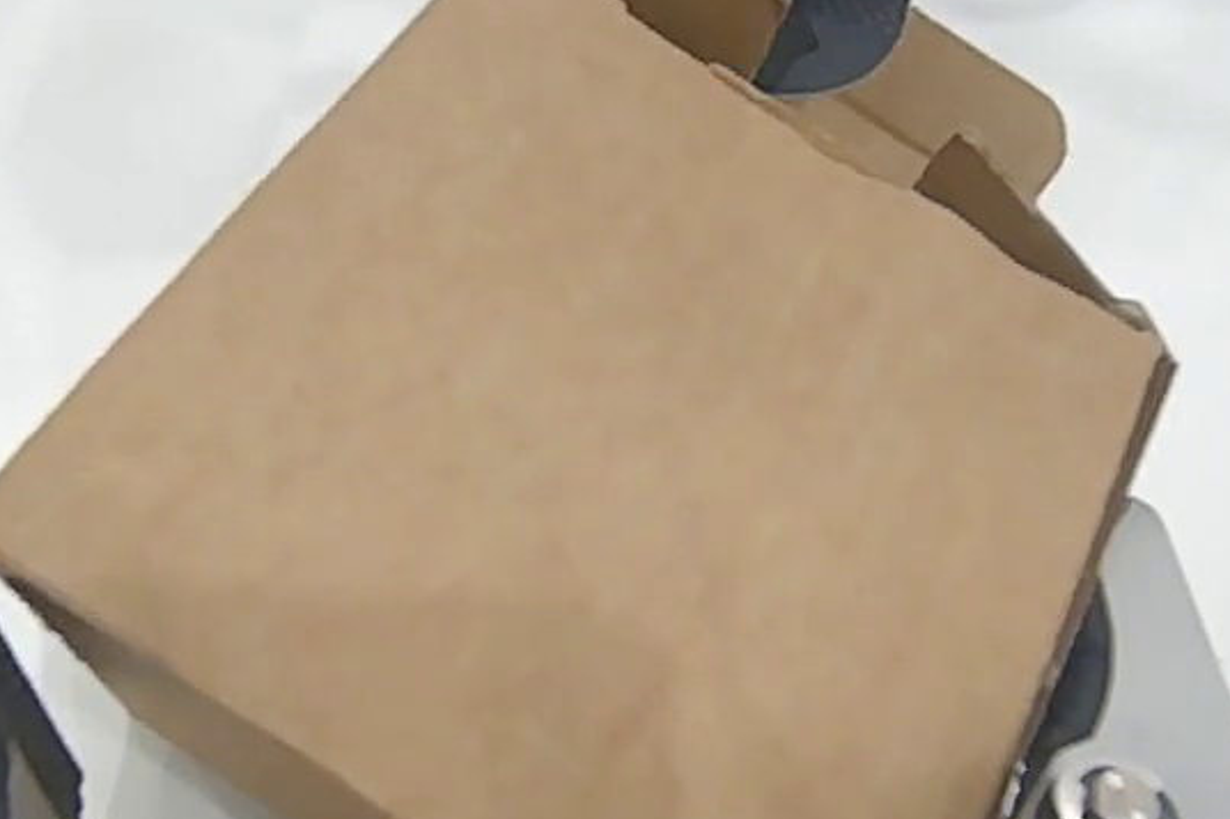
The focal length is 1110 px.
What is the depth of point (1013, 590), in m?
0.095
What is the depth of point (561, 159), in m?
0.103
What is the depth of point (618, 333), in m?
0.097
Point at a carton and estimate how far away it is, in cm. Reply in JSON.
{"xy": [556, 570], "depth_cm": 8.6}
